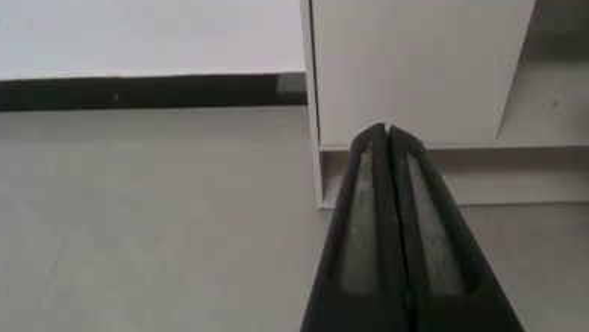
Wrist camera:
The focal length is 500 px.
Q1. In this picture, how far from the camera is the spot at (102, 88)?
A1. Roughly 97.4 centimeters.

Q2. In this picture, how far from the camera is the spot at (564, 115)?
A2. Roughly 70.8 centimeters.

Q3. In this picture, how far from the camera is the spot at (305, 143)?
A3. Roughly 90.6 centimeters.

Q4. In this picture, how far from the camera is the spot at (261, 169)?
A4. Roughly 87.9 centimeters.

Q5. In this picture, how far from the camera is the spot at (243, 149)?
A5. Roughly 91.3 centimeters.

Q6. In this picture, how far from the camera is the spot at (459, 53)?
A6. Roughly 57.8 centimeters.

